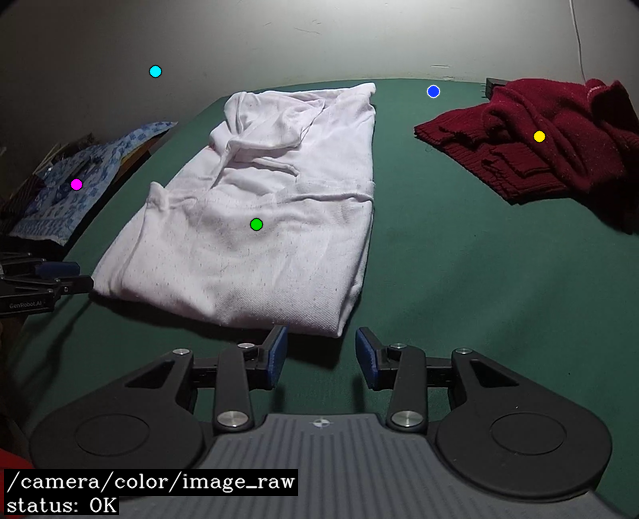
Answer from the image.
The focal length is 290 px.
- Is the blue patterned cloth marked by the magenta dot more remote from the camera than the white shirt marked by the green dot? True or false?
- True.
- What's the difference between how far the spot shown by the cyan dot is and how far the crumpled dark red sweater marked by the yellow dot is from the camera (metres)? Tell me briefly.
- My estimate is 0.347 m.
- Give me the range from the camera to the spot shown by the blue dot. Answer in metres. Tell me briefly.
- About 0.480 m.
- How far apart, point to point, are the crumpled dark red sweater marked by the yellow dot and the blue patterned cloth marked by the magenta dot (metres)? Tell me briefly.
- roughly 0.917 m
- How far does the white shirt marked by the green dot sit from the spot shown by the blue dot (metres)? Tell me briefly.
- 0.454 m
